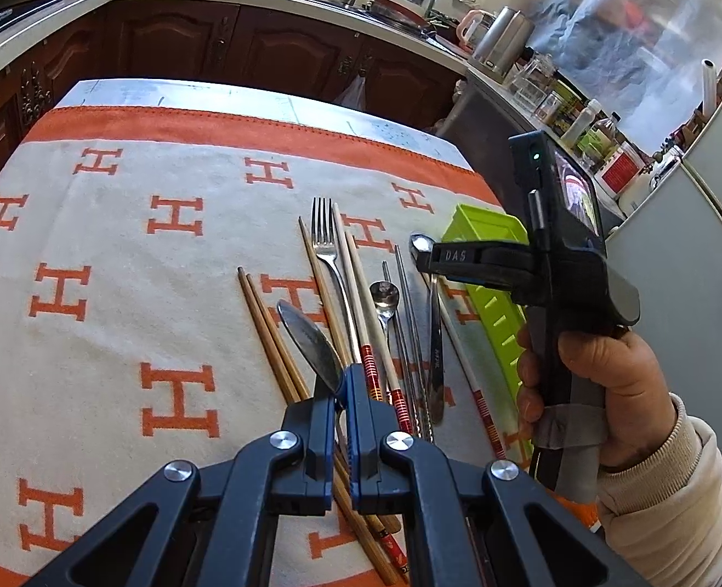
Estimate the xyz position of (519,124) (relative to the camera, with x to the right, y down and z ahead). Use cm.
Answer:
(43.5, -44.7, 75.4)

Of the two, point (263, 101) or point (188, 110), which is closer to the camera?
point (188, 110)

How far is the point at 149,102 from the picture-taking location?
1.018 feet

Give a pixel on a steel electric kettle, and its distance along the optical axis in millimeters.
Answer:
[503, 38], 847 millimeters

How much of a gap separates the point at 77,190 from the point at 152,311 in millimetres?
148

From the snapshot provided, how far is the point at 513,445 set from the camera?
25.2cm

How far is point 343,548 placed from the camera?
0.157 metres

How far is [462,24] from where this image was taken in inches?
38.18

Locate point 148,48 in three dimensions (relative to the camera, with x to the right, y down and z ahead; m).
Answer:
(-0.537, -0.642, 0.569)

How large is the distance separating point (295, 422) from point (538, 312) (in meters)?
0.161

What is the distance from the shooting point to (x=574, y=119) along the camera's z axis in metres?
0.792

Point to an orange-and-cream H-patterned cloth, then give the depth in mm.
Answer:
[116, 258], 193 mm

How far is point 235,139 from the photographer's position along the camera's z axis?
322 mm

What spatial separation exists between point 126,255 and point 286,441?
0.203m

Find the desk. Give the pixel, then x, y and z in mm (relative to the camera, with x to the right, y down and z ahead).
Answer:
(79, 334), at (-174, 26, 155)

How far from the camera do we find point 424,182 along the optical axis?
431mm

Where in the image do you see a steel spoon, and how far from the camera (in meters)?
(312, 343), 0.109 meters

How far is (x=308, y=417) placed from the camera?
0.302 ft

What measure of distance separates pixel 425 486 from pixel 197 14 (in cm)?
97.7

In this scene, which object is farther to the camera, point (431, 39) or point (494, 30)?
point (431, 39)

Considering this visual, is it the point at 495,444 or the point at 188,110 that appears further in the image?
the point at 188,110
